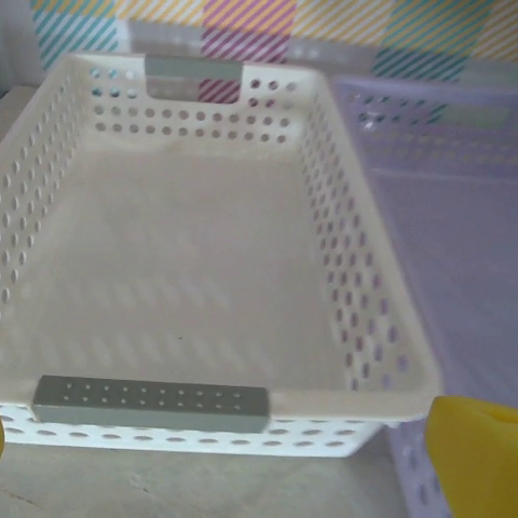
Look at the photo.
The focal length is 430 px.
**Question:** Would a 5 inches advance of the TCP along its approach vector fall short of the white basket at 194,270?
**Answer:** Yes.

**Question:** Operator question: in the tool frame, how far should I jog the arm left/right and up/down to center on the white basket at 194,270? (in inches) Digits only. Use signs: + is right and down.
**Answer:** [-0.4, 2.4]

